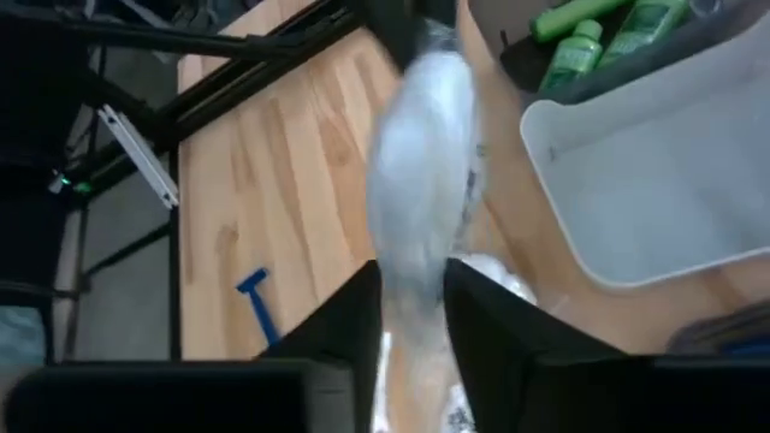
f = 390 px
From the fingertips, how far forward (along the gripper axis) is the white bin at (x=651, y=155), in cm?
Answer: 20.5
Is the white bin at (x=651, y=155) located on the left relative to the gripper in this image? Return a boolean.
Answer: false
